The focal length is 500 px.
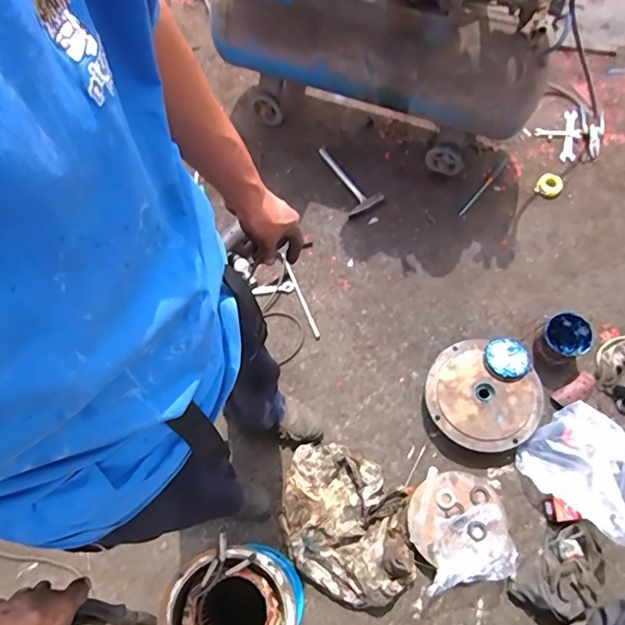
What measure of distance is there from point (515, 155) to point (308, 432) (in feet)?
3.640

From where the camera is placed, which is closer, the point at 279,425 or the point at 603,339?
the point at 279,425

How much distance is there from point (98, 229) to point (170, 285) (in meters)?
0.080

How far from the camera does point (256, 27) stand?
150.0 cm

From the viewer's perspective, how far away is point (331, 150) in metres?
1.726

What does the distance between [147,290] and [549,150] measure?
65.49 inches

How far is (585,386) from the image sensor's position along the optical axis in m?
1.353

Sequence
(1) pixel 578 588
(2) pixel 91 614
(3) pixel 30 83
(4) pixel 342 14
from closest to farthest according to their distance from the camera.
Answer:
(3) pixel 30 83 → (2) pixel 91 614 → (1) pixel 578 588 → (4) pixel 342 14

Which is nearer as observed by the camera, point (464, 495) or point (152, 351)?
point (152, 351)

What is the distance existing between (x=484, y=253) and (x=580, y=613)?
98.1cm

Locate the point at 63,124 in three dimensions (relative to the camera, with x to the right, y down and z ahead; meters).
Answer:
(-0.121, -0.090, 0.255)

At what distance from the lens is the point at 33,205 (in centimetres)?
24.2

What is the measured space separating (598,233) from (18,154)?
5.455ft

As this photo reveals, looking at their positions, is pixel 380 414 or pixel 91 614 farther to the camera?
pixel 380 414

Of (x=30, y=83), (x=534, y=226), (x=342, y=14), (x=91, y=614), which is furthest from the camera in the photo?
(x=534, y=226)

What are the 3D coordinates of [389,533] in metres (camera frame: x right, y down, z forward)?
(0.194, 0.556, 1.215)

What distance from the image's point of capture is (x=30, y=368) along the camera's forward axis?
276 millimetres

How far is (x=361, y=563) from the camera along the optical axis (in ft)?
3.798

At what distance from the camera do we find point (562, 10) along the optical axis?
130.1 cm

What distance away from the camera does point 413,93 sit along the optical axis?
1469 mm

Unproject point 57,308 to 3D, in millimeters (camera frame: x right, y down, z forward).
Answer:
(-144, -1, 285)

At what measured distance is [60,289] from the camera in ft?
0.930

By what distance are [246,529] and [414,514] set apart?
423mm
